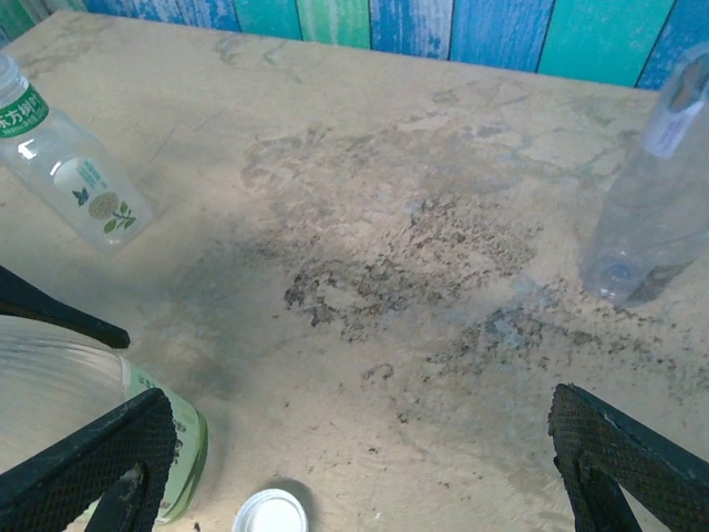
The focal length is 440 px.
### If you slide a sheet of paper up over the printed photo from its bottom edge, which of the leaf-label bottle at 72,166 or the cap at 271,513 gets hidden first?
the cap

### To crop away whatever lies beyond the blue-tinted bottle at 648,188, on the side opposite the short bottle at 67,411, which edge of the image would you trim, left or right?
right

### In a horizontally flipped copy of this photo, is the leaf-label bottle at 72,166 to the right or left of the cap at 271,513?
right

### To carry something from the short bottle at 67,411 over to the blue-tinted bottle at 648,188, which direction in the camera image does the arm travel, left or right?
right

### Is it wrong to say that the leaf-label bottle at 72,166 sits left of the cap at 271,513 from the camera's point of view?
no

### A scan reads the image's pixels row by row starting from the top. Which does it reach first, the short bottle at 67,411 or the blue-tinted bottle at 648,188?
the blue-tinted bottle

